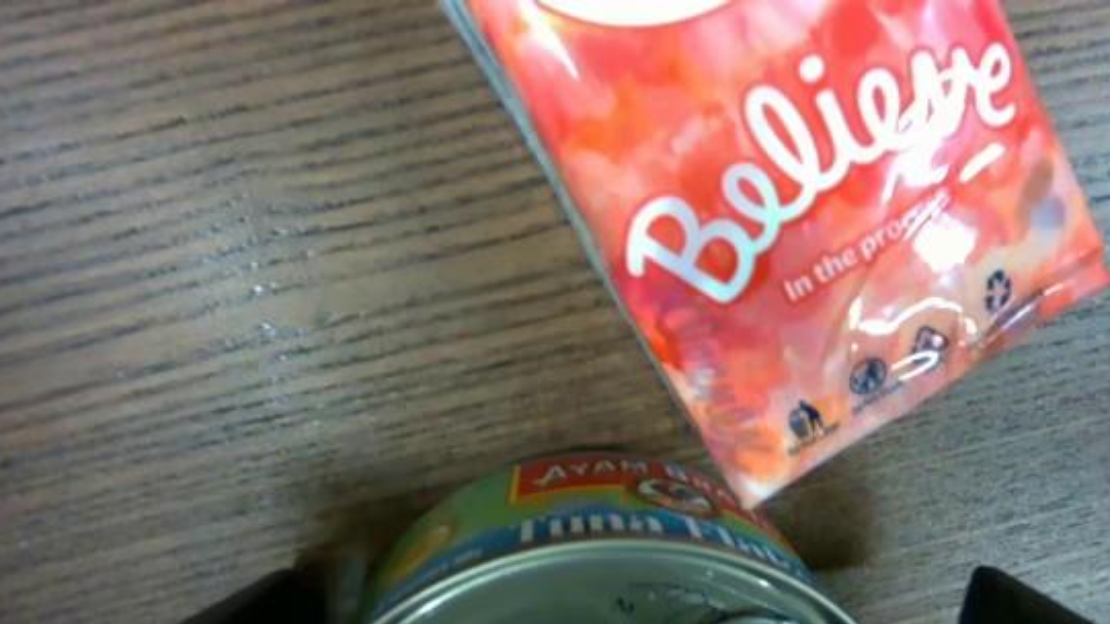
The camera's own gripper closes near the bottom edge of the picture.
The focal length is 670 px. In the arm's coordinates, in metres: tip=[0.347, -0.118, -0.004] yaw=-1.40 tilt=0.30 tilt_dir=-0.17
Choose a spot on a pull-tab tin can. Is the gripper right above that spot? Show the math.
Pull-tab tin can: pixel (598, 606)
Spot straight below the gripper: (629, 606)
Gap right in the picture ~ -0.005 m
Gap up in the picture ~ 0.010 m
Picture right, in the arm's axes = (cos(yaw), sin(yaw)) = (cos(-1.40), sin(-1.40)) = (0.170, -0.985)
Picture up, in the arm's axes = (-sin(yaw), cos(yaw)) = (0.985, 0.170)
Move = gap right * picture right + gap up * picture up = -0.005 * (0.170, -0.985) + 0.010 * (0.985, 0.170) = (0.009, 0.007) m
New position = tip + move = (0.347, -0.118) + (0.009, 0.007) = (0.356, -0.111) m
Length of the move = sqrt(0.009**2 + 0.007**2) = 0.011 m
Lined up (within 0.02 m)? 0.011 < 0.02, so yes
